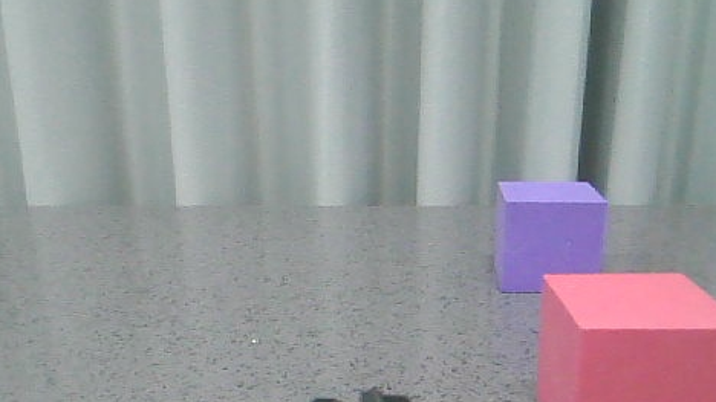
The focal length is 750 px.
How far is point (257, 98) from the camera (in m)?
0.720
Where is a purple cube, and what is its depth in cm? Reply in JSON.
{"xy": [550, 234], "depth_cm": 46.5}
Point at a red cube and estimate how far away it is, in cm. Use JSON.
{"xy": [640, 372], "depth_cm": 27.8}
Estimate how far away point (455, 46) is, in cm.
66.7
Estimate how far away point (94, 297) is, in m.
0.482
